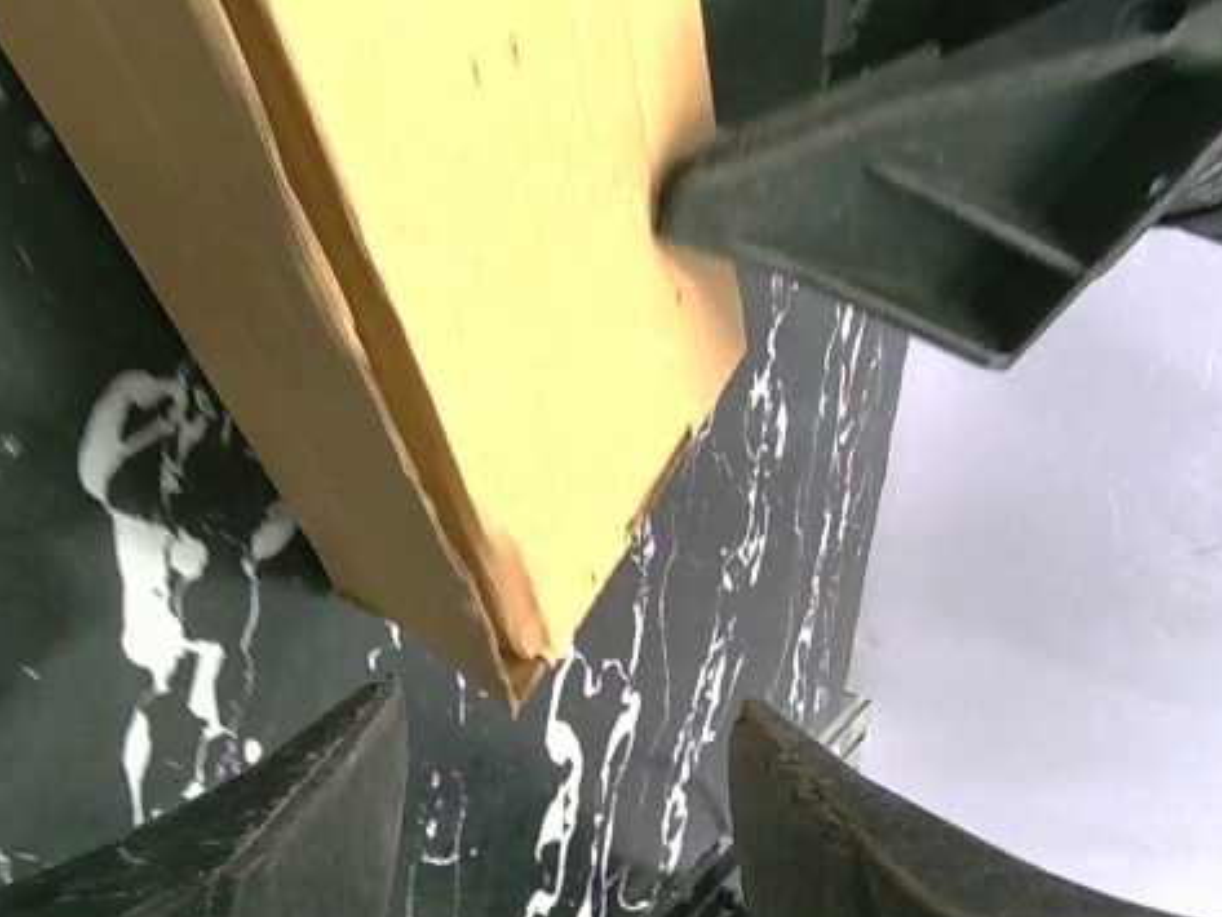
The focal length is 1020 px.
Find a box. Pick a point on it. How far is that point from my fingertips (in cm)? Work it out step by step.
Where the fingertips would meet: pixel (560, 712), depth ≈ 14.9 cm
Box: pixel (375, 174), depth ≈ 11.3 cm
Forward = object depth − fingertip depth = 11.3 − 14.9 = -3.6 cm
Right of the fingertips ≈ -2.0 cm
Down from the fingertips ≈ -6.5 cm
Total distance = √(forward² + right² + down²) = √((-3.6)² + (-2.0)² + (-6.5)²) = 7.7 cm
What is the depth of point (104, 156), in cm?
12.5
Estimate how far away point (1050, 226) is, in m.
0.189
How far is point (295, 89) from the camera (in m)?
0.101
